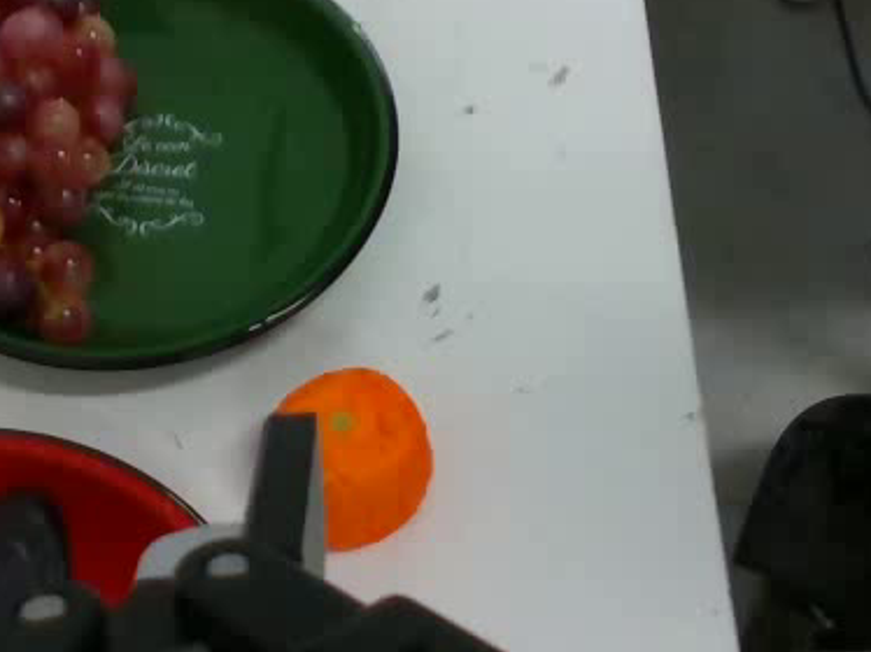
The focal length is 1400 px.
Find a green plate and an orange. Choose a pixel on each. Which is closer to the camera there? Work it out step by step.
Green plate: pixel (241, 199), depth ≈ 61.1 cm
Orange: pixel (376, 438), depth ≈ 49.8 cm
Comparison: 49.8 < 61.1
Answer: orange
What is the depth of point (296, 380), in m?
0.56
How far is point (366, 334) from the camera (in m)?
0.57
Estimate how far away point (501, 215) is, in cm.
61.1
